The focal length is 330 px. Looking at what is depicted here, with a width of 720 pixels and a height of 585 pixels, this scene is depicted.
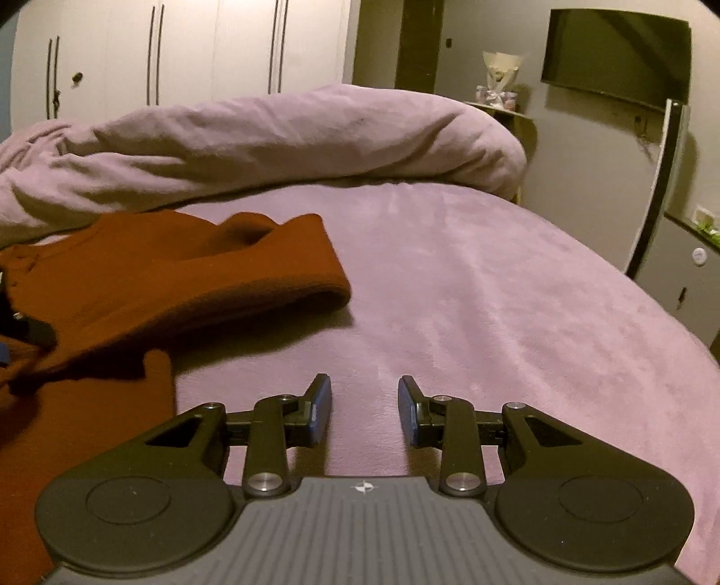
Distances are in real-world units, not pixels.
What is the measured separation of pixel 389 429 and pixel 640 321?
0.904ft

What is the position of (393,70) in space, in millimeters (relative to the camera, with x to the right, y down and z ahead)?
(319, -2744, 3234)

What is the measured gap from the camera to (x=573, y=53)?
115.9 centimetres

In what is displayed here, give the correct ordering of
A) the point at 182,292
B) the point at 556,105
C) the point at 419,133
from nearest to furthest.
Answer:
the point at 182,292, the point at 419,133, the point at 556,105

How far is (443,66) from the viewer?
2491 millimetres

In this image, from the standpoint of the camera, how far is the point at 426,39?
8.511 feet

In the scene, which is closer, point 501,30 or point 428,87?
point 501,30

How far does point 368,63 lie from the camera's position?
3078mm

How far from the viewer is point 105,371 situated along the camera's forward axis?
14.8cm

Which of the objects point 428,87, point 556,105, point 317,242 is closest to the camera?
point 317,242

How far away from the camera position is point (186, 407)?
15.0cm

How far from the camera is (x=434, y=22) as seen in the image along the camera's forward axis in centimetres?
239.3

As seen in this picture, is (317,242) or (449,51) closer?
(317,242)

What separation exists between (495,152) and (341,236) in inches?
15.64

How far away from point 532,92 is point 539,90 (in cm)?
6.8

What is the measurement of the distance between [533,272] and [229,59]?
2181mm

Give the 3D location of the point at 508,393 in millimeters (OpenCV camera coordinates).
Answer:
(79, 49, 170)

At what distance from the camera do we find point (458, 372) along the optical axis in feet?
0.60

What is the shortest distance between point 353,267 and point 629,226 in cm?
162.0

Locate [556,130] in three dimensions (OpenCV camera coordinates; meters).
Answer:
(1.123, -1.032, 1.554)

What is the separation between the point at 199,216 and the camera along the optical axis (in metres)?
0.37

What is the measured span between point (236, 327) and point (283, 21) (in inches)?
88.44
